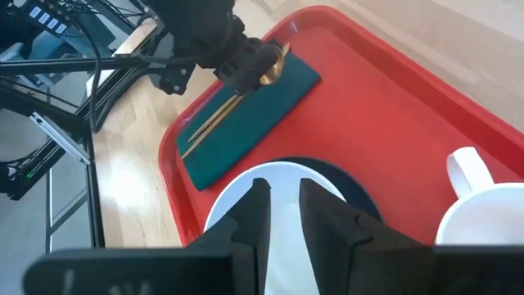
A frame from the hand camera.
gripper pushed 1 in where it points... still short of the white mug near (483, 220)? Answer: Yes.
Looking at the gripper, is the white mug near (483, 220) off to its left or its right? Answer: Right.
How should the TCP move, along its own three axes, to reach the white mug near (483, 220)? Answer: Right: 5.3 in, down: 1.9 in and forward: 1.8 in.
